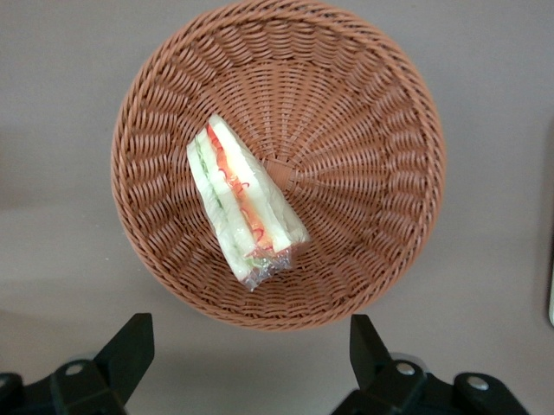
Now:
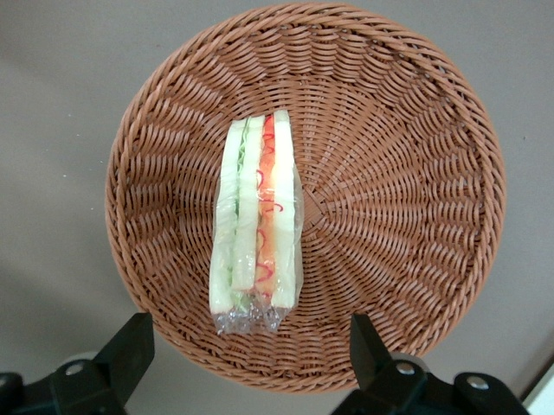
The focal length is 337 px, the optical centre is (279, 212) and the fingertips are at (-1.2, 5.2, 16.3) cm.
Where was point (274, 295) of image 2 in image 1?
[274, 245]
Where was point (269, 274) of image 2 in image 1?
[262, 232]
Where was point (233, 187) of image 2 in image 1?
[209, 191]
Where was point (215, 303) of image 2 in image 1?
[239, 272]
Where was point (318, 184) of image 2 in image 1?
[290, 154]
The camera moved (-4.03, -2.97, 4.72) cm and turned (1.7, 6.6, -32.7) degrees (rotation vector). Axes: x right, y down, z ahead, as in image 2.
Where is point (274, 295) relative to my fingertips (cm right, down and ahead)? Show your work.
Same point in image 1: (274, 245)
Lens distortion: small
With the camera's turn undone = (274, 245) rotated by (-1.7, -6.6, 32.7) degrees = (217, 236)
Disparity in y = 236 − 295 = -59 px
Pixels from centre = 236 − 212 = 24 px
Depth = (focal length × move down − pixels from centre × move ahead) ÷ disparity = (337 × (-2.97) − 24 × 4.72) ÷ (-59) = (-1000.89 − 113.28) ÷ (-59) = -1114.17 ÷ (-59) = 18.9 cm
Right of the camera = (x − centre x) × depth ÷ focal length = (274 − 279) × 18.9 ÷ 337 = -0.3 cm
Down from the camera = (y − centre y) × depth ÷ focal length = (295 − 212) × 18.9 ÷ 337 = 4.7 cm
Offset = (right, down, depth) − fingertips = (-0.3, 4.7, 18.9) − (-1.2, 5.2, 16.3) = (0.9, -0.5, 2.6) cm
Between the fingers? no
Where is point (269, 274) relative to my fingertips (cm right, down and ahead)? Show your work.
Same point in image 1: (262, 232)
Lens distortion: small
With the camera's turn undone = (262, 232) rotated by (-1.7, -6.6, 32.7) degrees = (214, 218)
Disparity in y = 218 − 274 = -56 px
Pixels from centre = 218 − 212 = 6 px
Depth = (focal length × move down − pixels from centre × move ahead) ÷ disparity = (337 × (-2.97) − 6 × 4.72) ÷ (-56) = (-1000.89 − 28.32) ÷ (-56) = -1029.21 ÷ (-56) = 18.4 cm
Right of the camera = (x − centre x) × depth ÷ focal length = (269 − 279) × 18.4 ÷ 337 = -0.5 cm
Down from the camera = (y − centre y) × depth ÷ focal length = (274 − 212) × 18.4 ÷ 337 = 3.4 cm
Offset = (right, down, depth) − fingertips = (-0.5, 3.4, 18.4) − (-1.2, 5.2, 16.3) = (0.7, -1.8, 2.1) cm
Between the fingers? no
